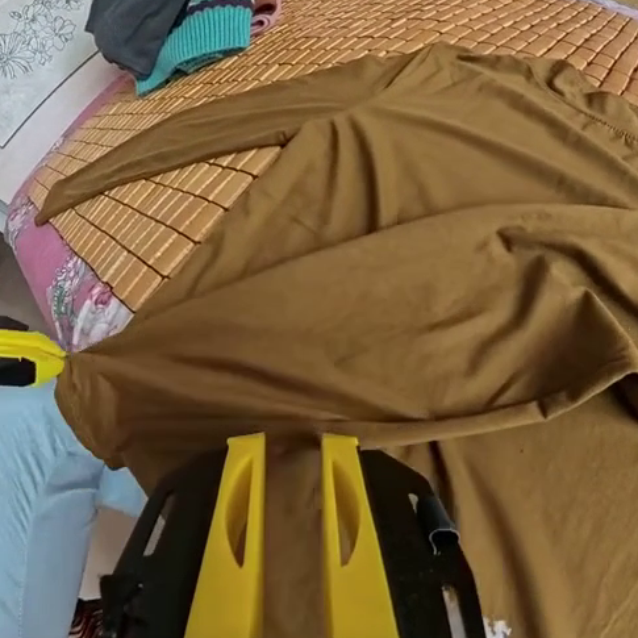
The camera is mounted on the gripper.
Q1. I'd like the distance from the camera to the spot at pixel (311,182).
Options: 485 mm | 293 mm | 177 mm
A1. 293 mm

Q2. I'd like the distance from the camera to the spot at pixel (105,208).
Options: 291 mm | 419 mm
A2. 419 mm

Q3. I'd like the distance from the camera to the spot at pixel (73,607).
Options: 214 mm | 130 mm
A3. 214 mm

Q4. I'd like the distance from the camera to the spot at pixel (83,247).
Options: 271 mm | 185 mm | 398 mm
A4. 398 mm

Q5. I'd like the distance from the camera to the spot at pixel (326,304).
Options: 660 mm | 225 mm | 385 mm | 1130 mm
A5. 225 mm

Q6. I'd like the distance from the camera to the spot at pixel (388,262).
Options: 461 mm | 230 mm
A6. 230 mm

